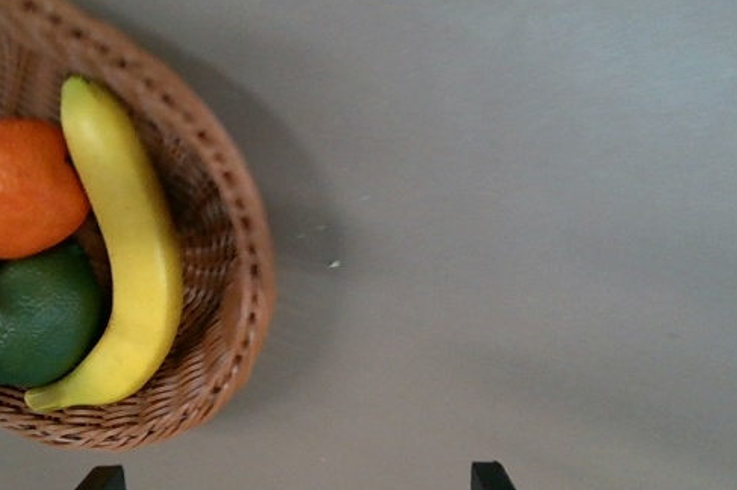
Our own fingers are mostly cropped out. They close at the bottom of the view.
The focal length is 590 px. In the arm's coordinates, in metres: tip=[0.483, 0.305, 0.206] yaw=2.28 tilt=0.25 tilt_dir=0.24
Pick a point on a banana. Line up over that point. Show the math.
Banana: pixel (111, 161)
Spot straight below the gripper: (355, 247)
Error right in the picture ≈ -0.117 m
Error up in the picture ≈ 0.063 m
Picture right, in the arm's axes = (cos(yaw), sin(yaw)) = (cos(2.28), sin(2.28)) = (-0.651, 0.759)
Picture up, in the arm's axes = (-sin(yaw), cos(yaw)) = (-0.759, -0.651)
Move = error right × picture right + error up × picture up = -0.117 × (-0.651, 0.759) + 0.063 × (-0.759, -0.651) = (0.028, -0.130) m
New position = tip + move = (0.483, 0.305) + (0.028, -0.130) = (0.511, 0.175) m
Length of the move = √(0.028² + (-0.130)²) = 0.133 m
Lined up before moving (within 0.02 m)? 0.133 ≥ 0.02, so no
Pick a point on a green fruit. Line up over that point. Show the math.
Green fruit: pixel (34, 321)
Spot straight below the gripper: (355, 247)
Error right in the picture ≈ -0.167 m
Error up in the picture ≈ -0.021 m
Picture right, in the arm's axes = (cos(yaw), sin(yaw)) = (cos(2.28), sin(2.28)) = (-0.651, 0.759)
Picture up, in the arm's axes = (-sin(yaw), cos(yaw)) = (-0.759, -0.651)
Move = error right × picture right + error up × picture up = -0.167 × (-0.651, 0.759) + (-0.021) × (-0.759, -0.651) = (0.125, -0.113) m
New position = tip + move = (0.483, 0.305) + (0.125, -0.113) = (0.608, 0.192) m
Length of the move = √(0.125² + (-0.113)²) = 0.169 m
Lined up before moving (within 0.02 m)? 0.169 ≥ 0.02, so no
